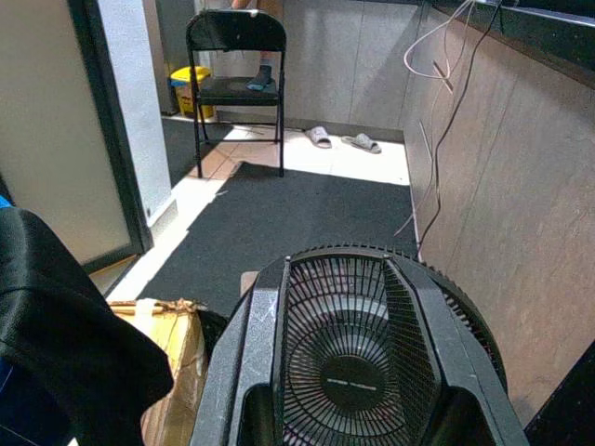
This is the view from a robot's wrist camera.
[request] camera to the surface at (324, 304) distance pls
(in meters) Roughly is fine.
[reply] Its depth is about 0.41 m.
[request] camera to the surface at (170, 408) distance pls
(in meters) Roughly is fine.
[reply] Its depth is about 0.43 m.
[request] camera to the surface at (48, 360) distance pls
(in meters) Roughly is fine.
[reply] Its depth is about 0.20 m.
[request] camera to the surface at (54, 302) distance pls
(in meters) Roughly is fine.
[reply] Its depth is about 0.21 m.
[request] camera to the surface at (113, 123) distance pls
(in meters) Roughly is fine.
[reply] Its depth is about 1.01 m.
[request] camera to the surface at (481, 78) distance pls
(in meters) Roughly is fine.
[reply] Its depth is about 0.89 m.
